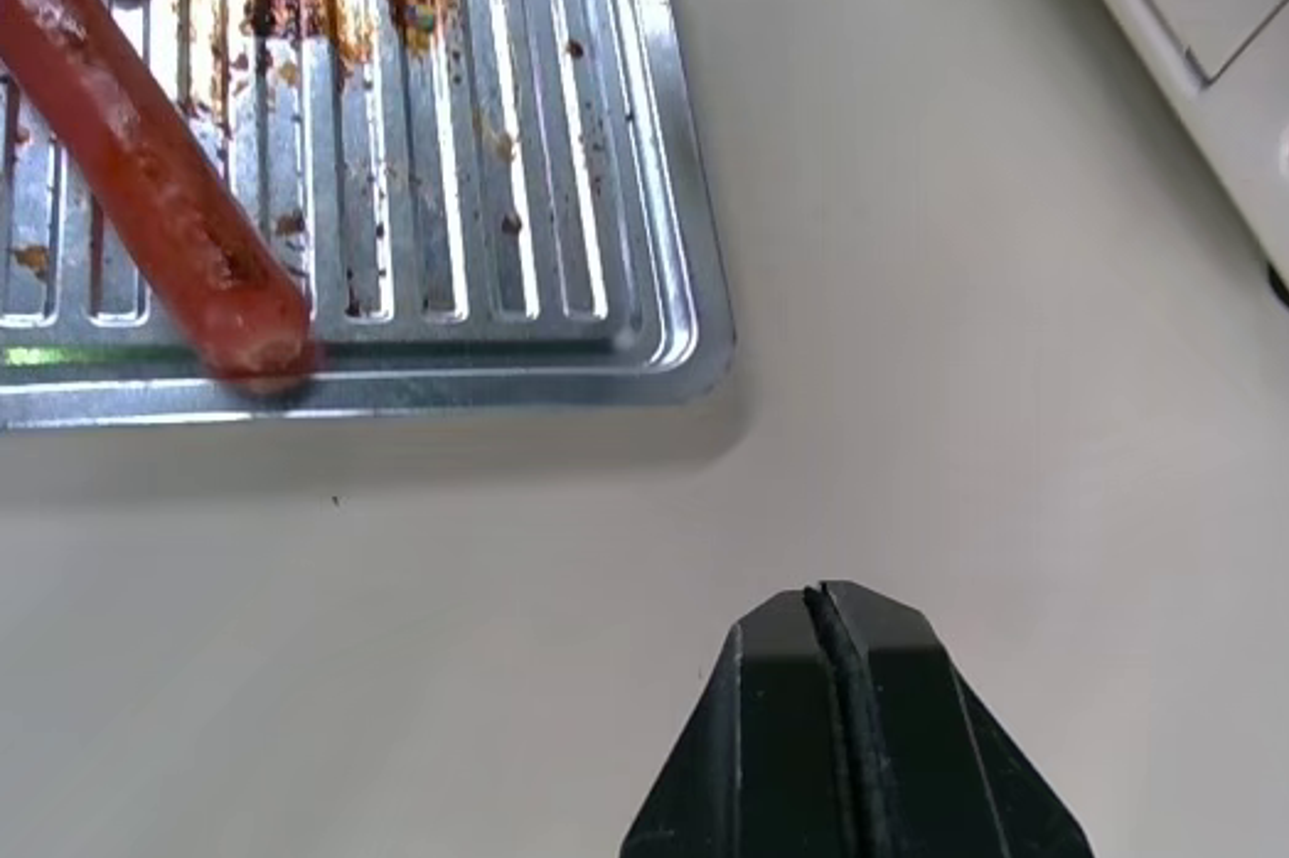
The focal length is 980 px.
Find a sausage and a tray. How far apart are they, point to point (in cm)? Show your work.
Sausage: pixel (227, 291), depth: about 15.3 cm
Tray: pixel (451, 129), depth: about 19.6 cm
Difference in the image plane: about 4.9 cm
Depth difference = 19.6 - 15.3 = 4.3 cm
Distance = sqrt(difference in the image plane^2 + depth difference^2) = sqrt(4.9^2 + 4.3^2) = 6.5 cm
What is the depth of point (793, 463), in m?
0.20
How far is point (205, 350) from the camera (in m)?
0.16
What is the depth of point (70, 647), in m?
0.15
